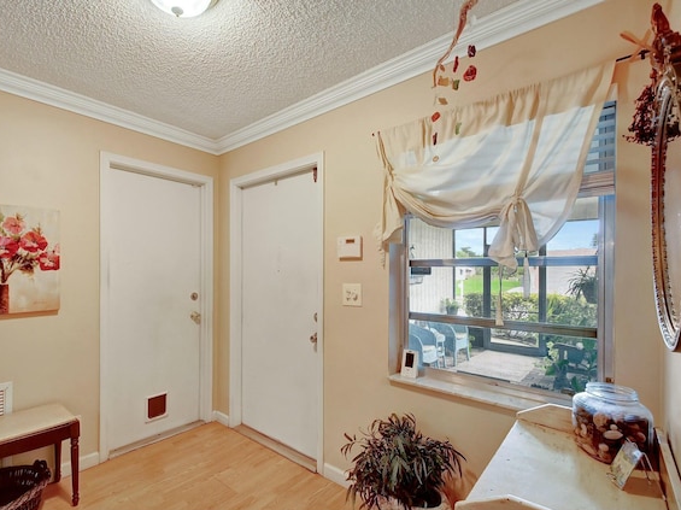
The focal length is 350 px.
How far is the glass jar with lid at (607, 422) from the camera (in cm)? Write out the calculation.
Edges: (572, 422), (653, 422)
Physical span ≈ 25.2 cm
Span in pixels = 653 - 572 = 81 px
Distance = focal length · physical span / span in pixels = 350 · 25.2 / 81 = 108.9 cm
